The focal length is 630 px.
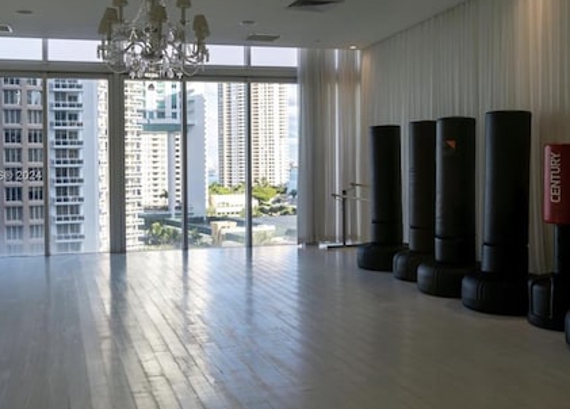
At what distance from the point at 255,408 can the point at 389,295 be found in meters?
3.31

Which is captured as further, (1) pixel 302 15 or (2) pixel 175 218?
(2) pixel 175 218

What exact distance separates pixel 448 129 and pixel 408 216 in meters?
2.24

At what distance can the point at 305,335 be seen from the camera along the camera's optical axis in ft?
17.1

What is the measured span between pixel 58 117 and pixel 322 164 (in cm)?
449

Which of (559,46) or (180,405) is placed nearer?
(180,405)

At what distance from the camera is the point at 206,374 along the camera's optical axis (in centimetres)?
429

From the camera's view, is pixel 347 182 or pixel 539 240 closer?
pixel 539 240

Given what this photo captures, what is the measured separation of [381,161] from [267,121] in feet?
10.7

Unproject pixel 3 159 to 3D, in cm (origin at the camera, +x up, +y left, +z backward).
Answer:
(72, 443, -1003)

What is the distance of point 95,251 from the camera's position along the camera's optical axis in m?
10.5

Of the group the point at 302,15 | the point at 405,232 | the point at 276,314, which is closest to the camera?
the point at 276,314

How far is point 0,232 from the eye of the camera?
10124 millimetres

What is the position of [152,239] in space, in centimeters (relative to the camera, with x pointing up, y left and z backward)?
(-58, 224, -1076)

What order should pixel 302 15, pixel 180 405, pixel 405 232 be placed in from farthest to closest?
pixel 405 232, pixel 302 15, pixel 180 405

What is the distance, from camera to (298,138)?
36.5 feet

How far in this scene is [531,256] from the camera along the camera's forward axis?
6630 millimetres

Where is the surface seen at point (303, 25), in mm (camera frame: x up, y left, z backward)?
(2453, -261, -8505)

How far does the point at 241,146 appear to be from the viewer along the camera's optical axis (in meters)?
11.2

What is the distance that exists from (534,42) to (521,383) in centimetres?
382

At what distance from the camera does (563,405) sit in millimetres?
3640

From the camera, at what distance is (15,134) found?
10.1 m

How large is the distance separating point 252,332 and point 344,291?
1891 mm
